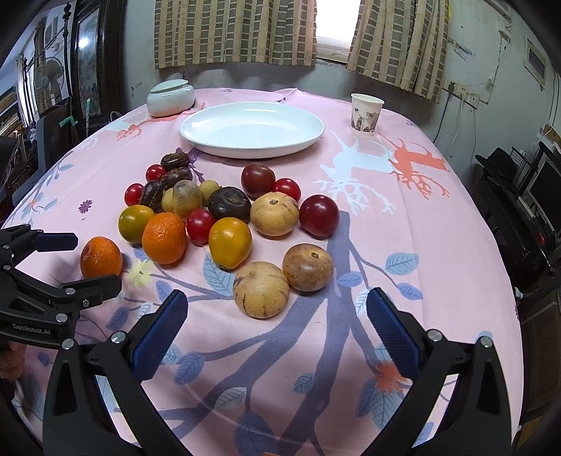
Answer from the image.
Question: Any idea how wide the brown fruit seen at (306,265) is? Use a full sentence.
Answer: The width of the brown fruit seen at (306,265) is 3.8 centimetres.

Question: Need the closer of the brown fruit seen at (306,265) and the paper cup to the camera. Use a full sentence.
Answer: In the depth comparison of the brown fruit seen at (306,265) and the paper cup, the closer one is the brown fruit.

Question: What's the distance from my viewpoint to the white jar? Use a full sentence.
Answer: The camera is separated from the white jar by 42.2 centimetres.

